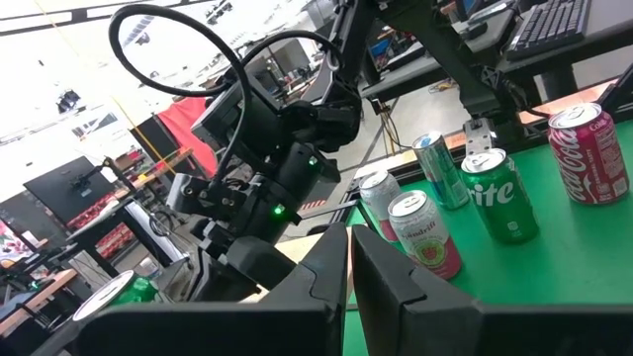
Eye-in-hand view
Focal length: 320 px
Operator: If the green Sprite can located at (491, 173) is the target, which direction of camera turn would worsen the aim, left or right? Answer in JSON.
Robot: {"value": "left"}
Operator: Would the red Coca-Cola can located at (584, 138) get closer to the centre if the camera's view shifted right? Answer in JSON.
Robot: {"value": "yes"}
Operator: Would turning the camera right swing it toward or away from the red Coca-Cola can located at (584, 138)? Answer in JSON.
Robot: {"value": "toward"}
